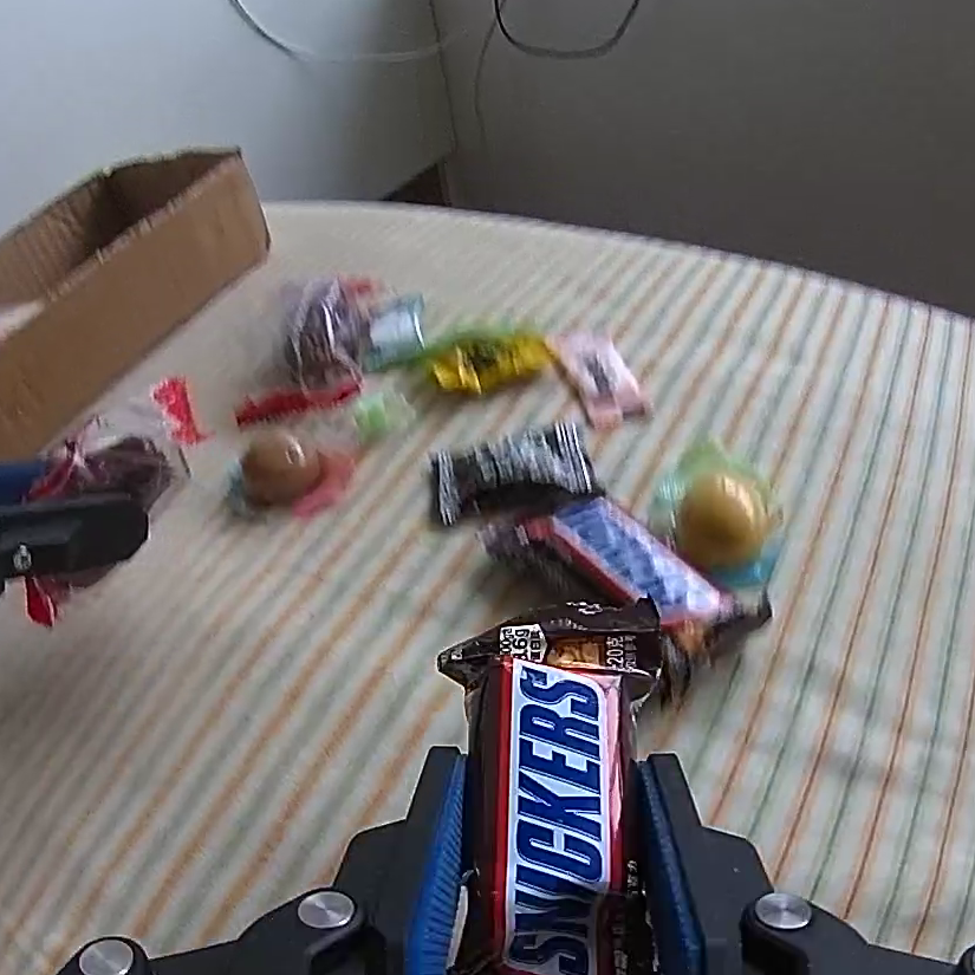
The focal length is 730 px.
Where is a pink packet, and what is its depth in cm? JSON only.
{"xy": [593, 366], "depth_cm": 25.4}
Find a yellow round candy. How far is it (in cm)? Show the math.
Pixel: (725, 511)
Edge pixels: (722, 472), (722, 570)
Span in pixels = 570 - 472 = 98 px
Real span ~ 2.7 cm
Depth = focal length * real span / span in pixels = 730 * 2.7 / 98 = 20.1 cm
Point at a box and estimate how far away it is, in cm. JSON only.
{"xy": [140, 244], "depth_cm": 26.8}
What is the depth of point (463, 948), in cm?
9.5
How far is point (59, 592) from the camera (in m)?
0.165
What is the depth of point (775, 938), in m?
0.072
